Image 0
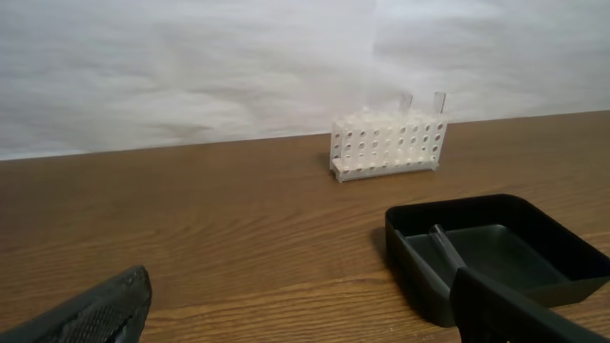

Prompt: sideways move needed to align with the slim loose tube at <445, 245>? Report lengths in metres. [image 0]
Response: 0.155 metres to the right, more or less.

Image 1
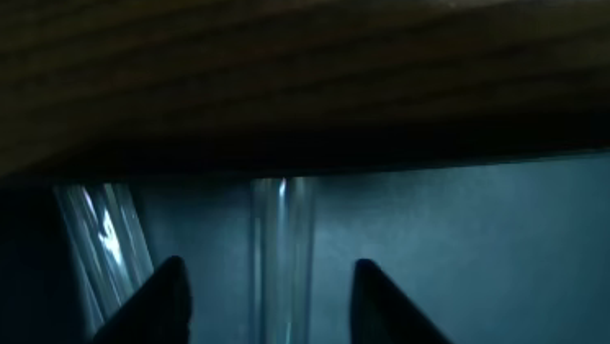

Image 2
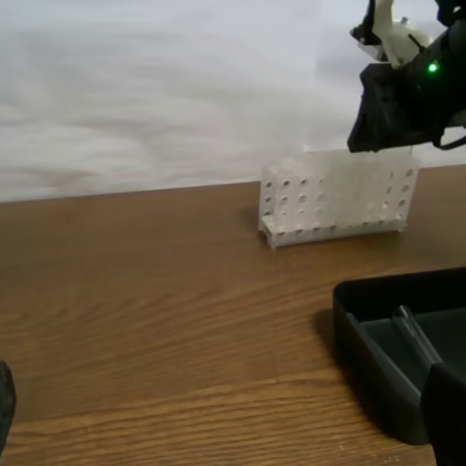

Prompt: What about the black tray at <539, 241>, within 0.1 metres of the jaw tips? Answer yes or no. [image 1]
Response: yes

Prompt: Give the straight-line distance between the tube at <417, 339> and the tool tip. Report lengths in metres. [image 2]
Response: That's about 0.306 metres.

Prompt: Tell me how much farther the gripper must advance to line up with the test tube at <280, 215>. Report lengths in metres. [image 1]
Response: 0.038 metres from the fingertips.

